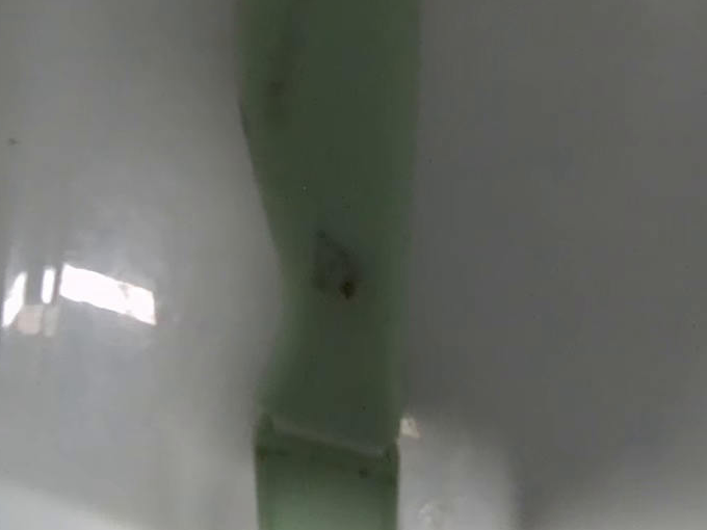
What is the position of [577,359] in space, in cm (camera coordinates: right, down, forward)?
(3.0, 1.1, 9.4)

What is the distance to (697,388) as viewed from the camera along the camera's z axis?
0.10m

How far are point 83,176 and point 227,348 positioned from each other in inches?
1.05

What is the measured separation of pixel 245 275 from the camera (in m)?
0.09

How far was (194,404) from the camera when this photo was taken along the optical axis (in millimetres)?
94

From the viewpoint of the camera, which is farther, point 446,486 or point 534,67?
point 446,486

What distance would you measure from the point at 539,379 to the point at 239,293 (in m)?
0.04

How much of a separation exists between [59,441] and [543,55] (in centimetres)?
7.6

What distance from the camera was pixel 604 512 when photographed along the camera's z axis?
0.10 m

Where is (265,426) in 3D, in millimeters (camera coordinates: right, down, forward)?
(-11, 19, 93)

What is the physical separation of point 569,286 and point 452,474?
31mm

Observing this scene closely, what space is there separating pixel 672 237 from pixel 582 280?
12 mm

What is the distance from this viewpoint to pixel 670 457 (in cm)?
10.2

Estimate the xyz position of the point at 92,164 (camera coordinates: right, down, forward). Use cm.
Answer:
(-2.9, -1.1, 7.9)

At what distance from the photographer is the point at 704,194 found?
0.08m

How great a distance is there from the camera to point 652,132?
8.1 cm

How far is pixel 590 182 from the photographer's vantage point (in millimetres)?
84

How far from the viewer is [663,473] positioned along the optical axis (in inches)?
4.05

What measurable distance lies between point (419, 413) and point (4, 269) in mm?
55
